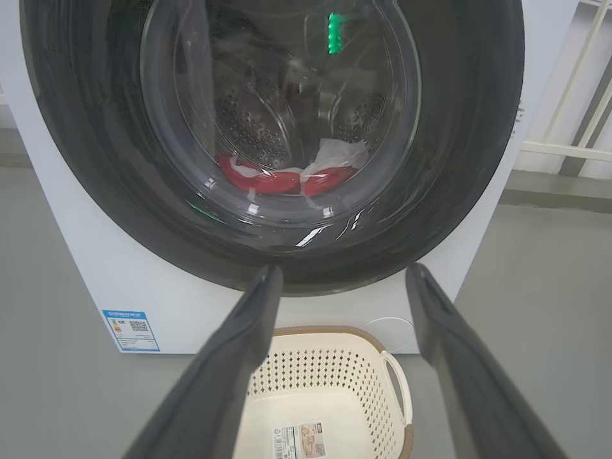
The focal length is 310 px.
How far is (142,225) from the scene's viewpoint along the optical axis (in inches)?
15.83

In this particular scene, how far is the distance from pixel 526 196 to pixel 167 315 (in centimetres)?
128.2

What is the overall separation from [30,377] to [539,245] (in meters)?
1.339

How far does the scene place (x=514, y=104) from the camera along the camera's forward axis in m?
0.289

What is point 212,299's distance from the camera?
526mm

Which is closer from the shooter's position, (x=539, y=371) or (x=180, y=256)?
(x=180, y=256)

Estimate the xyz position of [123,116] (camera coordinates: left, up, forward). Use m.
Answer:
(0.199, 0.124, 0.356)

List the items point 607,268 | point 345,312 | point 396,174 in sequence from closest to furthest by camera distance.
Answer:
point 396,174
point 345,312
point 607,268

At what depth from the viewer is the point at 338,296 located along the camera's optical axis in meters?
0.517

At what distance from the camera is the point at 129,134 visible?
364mm

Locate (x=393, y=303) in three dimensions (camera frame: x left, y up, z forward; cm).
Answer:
(-14.8, -12.9, 52.6)

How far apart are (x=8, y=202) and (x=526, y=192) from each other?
1736mm

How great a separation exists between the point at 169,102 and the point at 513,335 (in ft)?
2.655

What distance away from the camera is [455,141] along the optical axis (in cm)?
32.6

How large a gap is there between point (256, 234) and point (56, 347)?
0.529m

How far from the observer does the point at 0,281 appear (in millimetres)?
782

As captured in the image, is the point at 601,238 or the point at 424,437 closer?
the point at 424,437

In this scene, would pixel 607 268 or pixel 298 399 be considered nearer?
pixel 298 399

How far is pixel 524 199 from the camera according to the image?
1.158 m

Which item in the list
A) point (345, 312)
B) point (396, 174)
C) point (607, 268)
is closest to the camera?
point (396, 174)

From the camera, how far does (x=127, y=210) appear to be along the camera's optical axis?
0.392m

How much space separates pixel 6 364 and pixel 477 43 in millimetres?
912

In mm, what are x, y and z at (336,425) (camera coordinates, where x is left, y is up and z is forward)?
(-50, -328, 519)
